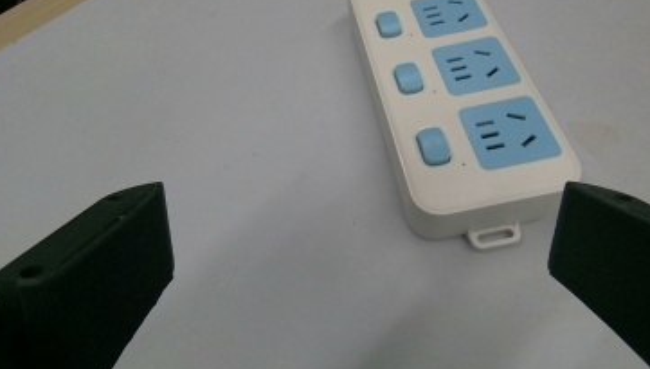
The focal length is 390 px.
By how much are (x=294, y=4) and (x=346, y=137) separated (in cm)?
12.8

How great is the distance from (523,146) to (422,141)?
0.138 ft

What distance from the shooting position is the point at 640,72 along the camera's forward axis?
0.209 metres

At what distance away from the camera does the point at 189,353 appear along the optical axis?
169 mm

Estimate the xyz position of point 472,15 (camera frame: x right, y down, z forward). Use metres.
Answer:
(0.079, -0.091, 0.209)

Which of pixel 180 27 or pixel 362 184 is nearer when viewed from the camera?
pixel 362 184

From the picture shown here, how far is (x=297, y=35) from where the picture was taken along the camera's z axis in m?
0.266

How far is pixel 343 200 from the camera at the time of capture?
197mm

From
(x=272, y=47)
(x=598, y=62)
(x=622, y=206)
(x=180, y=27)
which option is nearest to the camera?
(x=622, y=206)

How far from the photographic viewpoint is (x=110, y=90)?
26.3 centimetres

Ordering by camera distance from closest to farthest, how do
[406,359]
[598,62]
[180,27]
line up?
1. [406,359]
2. [598,62]
3. [180,27]

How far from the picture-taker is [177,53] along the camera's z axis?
27.4 cm

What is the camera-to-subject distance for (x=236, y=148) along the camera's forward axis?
224 mm

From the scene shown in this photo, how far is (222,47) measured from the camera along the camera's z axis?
0.270 meters

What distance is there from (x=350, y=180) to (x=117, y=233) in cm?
14.0

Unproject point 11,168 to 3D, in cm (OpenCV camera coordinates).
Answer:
(-19.1, -1.0, 24.0)

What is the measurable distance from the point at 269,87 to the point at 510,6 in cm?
16.3

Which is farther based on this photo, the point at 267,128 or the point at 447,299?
the point at 267,128

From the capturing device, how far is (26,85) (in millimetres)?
279

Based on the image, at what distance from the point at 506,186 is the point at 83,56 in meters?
0.296

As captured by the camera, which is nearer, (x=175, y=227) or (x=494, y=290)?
(x=494, y=290)

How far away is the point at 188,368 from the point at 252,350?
1.14 inches

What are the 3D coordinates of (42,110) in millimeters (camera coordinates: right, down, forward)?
(-189, -49, 263)
